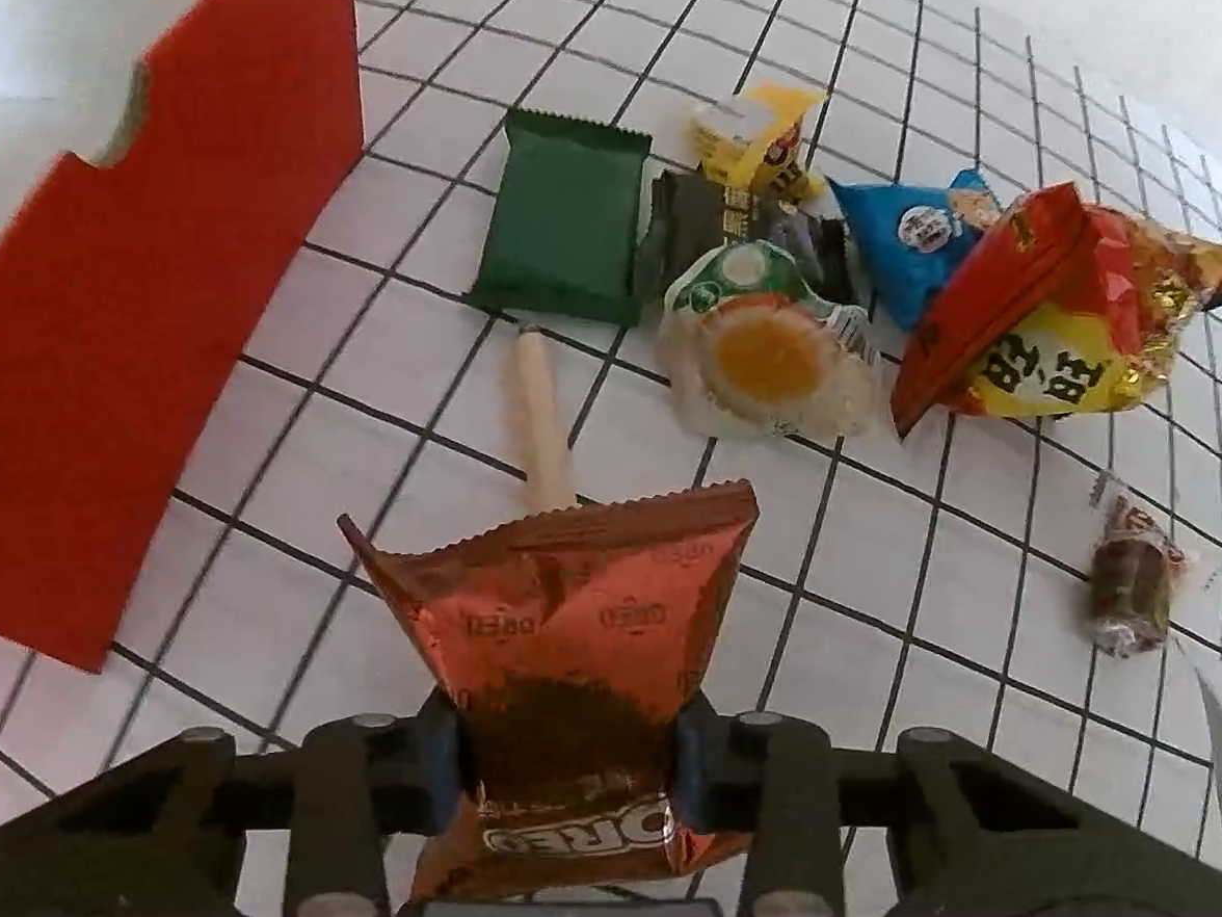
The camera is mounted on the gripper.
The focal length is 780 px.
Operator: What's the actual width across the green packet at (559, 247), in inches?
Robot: around 1.8 in
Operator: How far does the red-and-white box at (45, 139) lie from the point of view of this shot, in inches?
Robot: around 9.5 in
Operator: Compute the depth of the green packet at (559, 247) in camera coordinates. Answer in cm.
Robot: around 23.5 cm
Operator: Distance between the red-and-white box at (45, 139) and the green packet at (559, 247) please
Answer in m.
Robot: around 0.223 m
